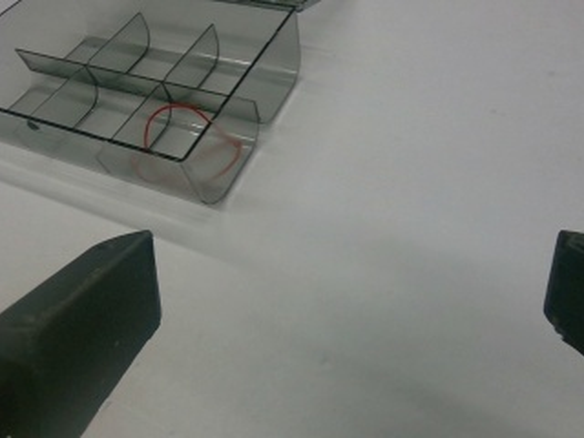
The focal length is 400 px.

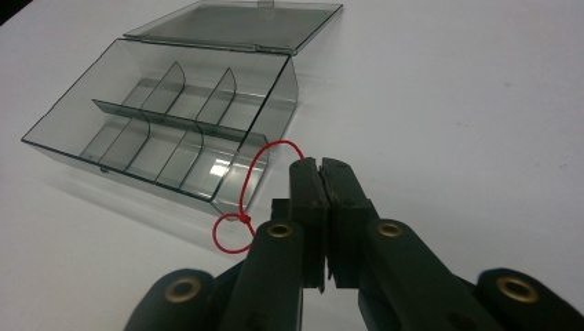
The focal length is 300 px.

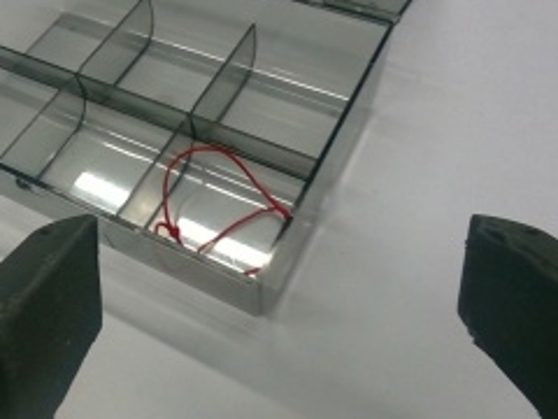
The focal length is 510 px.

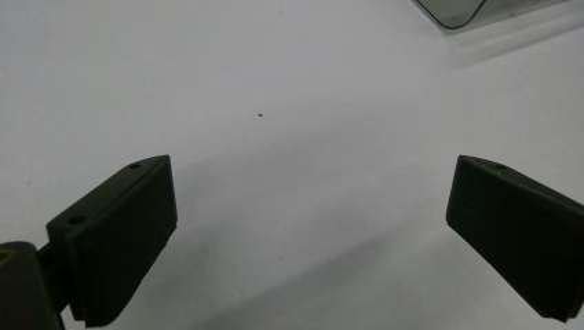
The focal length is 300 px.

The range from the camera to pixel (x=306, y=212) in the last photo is 124 mm.
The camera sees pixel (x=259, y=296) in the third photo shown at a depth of 159 mm.
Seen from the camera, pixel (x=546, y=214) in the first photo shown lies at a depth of 183 mm.
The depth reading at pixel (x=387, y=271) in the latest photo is 117 mm.
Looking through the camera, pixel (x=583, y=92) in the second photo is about 202 mm away.
